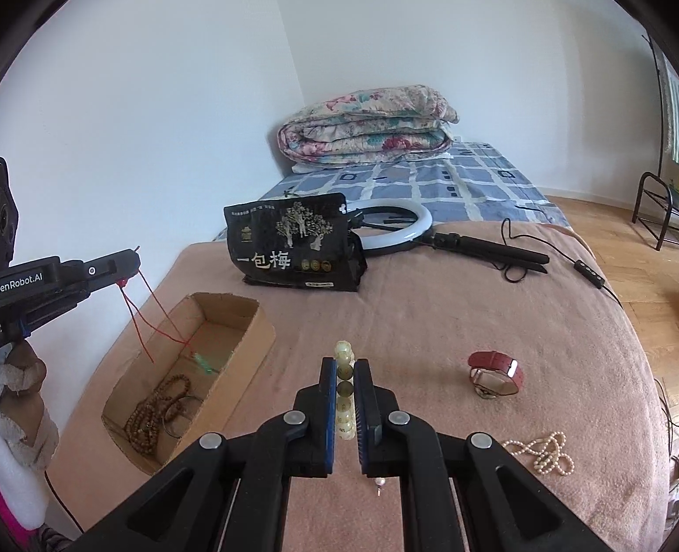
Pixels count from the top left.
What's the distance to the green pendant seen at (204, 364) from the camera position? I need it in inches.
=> 13.6
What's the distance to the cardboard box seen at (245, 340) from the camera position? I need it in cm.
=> 29.2
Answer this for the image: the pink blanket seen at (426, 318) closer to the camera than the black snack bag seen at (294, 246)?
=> yep
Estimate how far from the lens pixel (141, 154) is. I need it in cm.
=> 50.2
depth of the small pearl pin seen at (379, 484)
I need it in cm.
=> 18.7
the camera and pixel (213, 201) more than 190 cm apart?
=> nope
